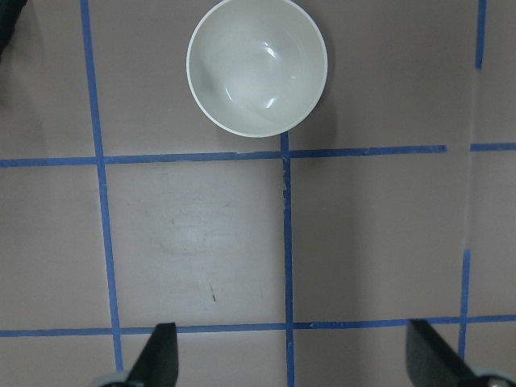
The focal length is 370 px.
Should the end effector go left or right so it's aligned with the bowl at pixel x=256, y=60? left
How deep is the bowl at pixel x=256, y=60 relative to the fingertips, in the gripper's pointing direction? 326 mm
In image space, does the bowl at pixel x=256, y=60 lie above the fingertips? yes
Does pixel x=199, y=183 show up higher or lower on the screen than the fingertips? higher
